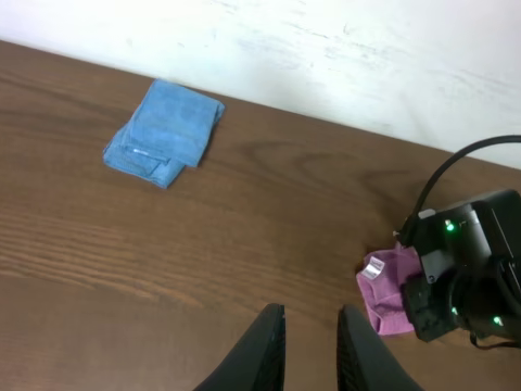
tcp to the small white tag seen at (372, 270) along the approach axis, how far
The small white tag seen at (372, 270): 32.4 centimetres.
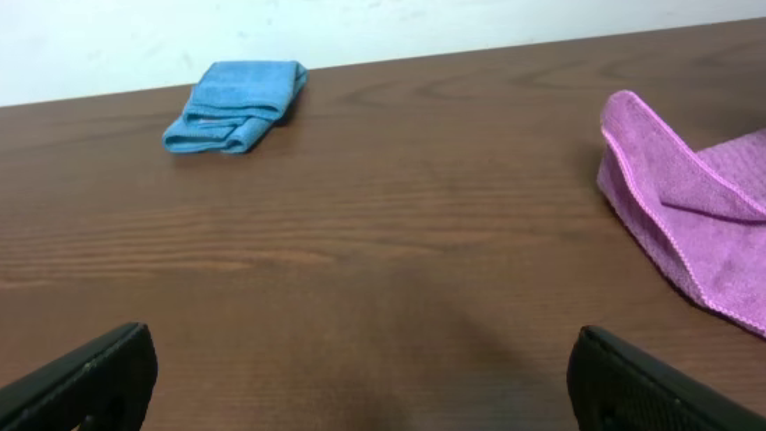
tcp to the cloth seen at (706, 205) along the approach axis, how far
The cloth seen at (706, 205): 20.2 centimetres.
